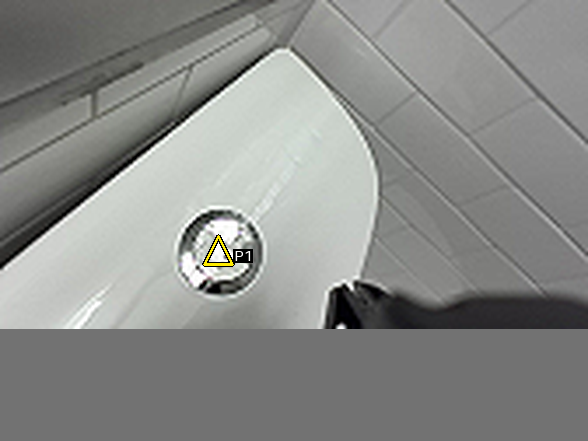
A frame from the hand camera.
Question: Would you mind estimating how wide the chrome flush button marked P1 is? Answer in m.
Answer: 0.057

